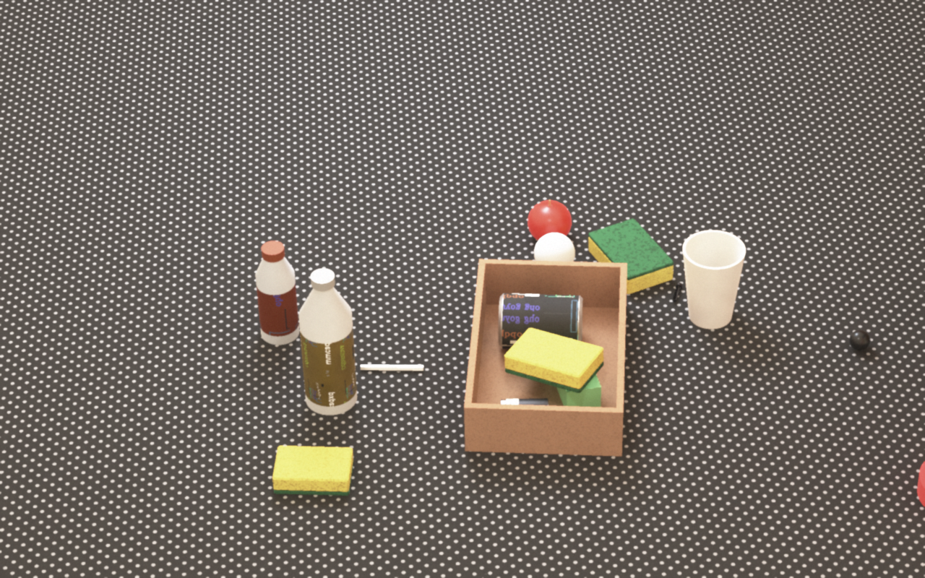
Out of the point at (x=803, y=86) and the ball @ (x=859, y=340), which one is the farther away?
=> point at (x=803, y=86)
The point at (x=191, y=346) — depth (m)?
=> 3.24
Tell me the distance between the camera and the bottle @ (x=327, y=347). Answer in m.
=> 3.06
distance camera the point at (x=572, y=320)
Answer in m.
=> 3.17
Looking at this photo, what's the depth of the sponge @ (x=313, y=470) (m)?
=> 3.01
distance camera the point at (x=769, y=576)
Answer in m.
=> 2.89
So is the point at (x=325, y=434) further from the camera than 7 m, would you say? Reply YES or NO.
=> NO.
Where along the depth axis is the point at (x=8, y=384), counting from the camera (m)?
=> 3.19
